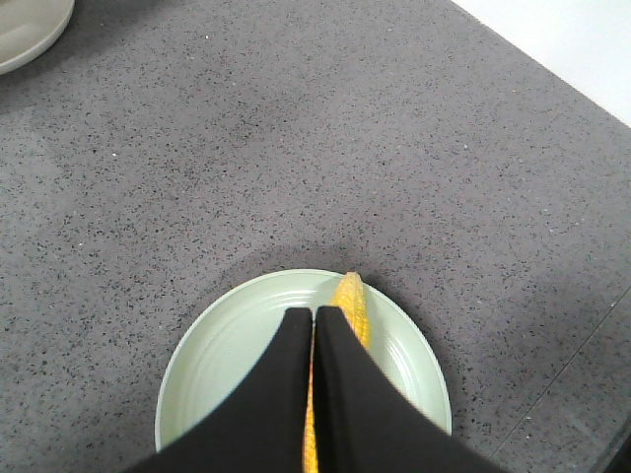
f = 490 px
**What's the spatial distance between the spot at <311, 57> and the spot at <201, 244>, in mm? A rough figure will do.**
231

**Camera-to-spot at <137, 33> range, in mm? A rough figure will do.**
501

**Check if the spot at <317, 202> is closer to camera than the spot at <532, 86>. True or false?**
true

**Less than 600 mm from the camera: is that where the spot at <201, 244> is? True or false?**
true

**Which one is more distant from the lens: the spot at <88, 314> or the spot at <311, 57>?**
spot at <311, 57>

